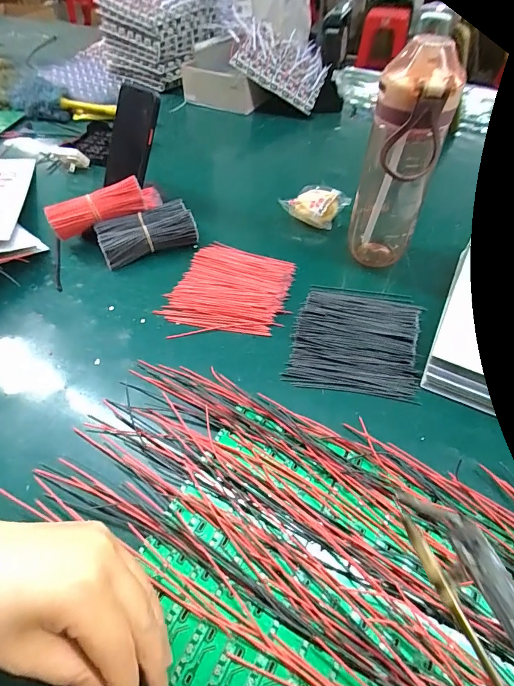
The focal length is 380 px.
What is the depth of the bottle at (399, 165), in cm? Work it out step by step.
Endpoints: (439, 36), (362, 265)
True size ≈ 25.3 cm
Apparent size = sqrt((439 - 362)^2 + (265 - 36)^2) = 242 px
Distance = focal length * true size / apparent size = 380 * 25.3 / 242 = 39.7 cm
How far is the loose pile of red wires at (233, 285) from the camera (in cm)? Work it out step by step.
Endpoints: (153, 311), (286, 311)
True size ≈ 15.3 cm
Apparent size = 286 - 153 = 133 px
Distance = focal length * true size / apparent size = 380 * 15.3 / 133 = 43.7 cm
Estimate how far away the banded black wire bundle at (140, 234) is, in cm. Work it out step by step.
Endpoints: (100, 248), (194, 220)
True size ≈ 12.8 cm
Apparent size = sqrt((194 - 100)^2 + (248 - 220)^2) = 98 px
Distance = focal length * true size / apparent size = 380 * 12.8 / 98 = 49.6 cm
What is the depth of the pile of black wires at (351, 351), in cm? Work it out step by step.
Endpoints: (291, 336), (416, 353)
True size ≈ 13.1 cm
Apparent size = sqrt((416 - 291)^2 + (353 - 336)^2) = 126 px
Distance = focal length * true size / apparent size = 380 * 13.1 / 126 = 39.5 cm
